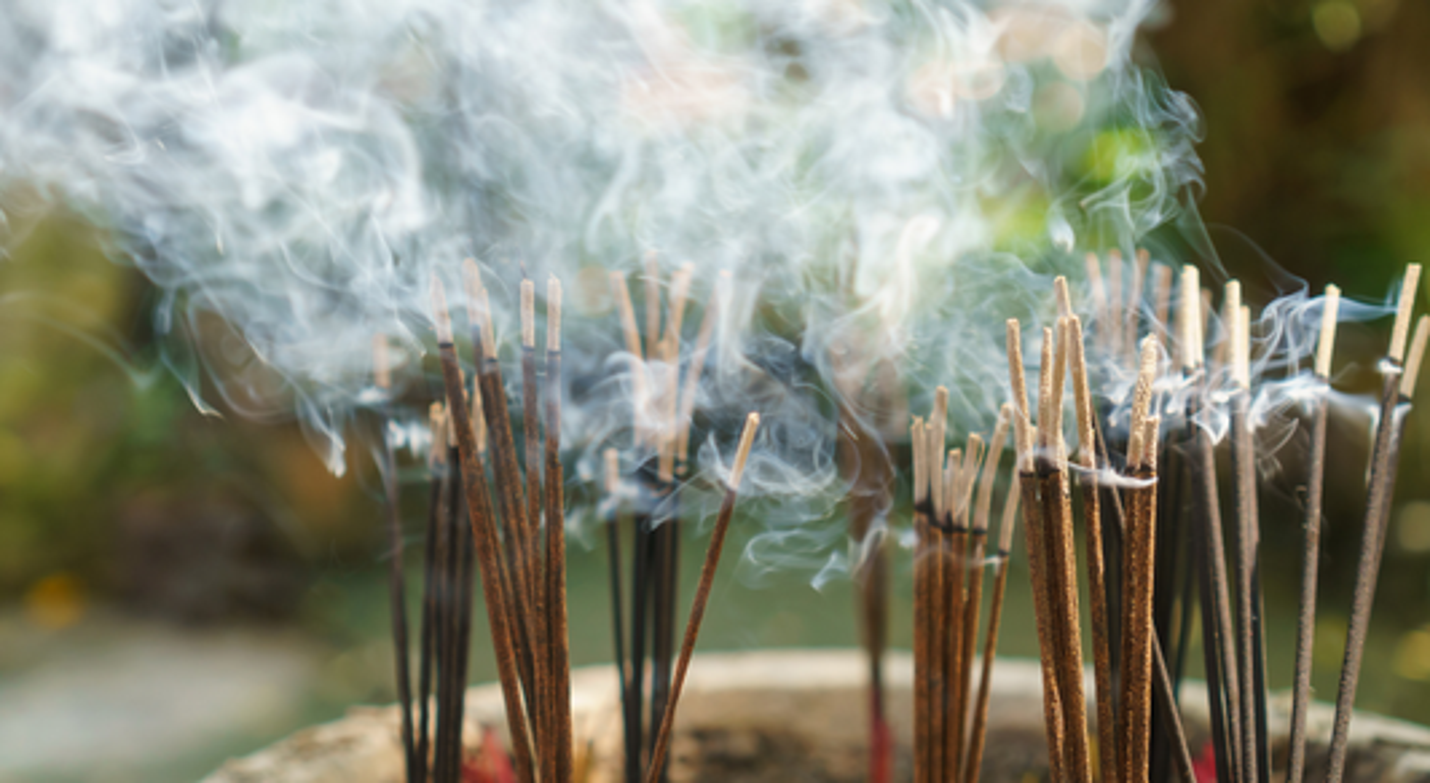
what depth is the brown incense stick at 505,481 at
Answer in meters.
Estimated at 0.310m.
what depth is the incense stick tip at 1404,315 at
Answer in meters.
Estimated at 0.308m.
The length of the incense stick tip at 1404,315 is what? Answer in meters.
Estimated 0.031m.
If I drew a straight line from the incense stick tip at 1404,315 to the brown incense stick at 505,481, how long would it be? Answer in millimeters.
Roughly 282mm.
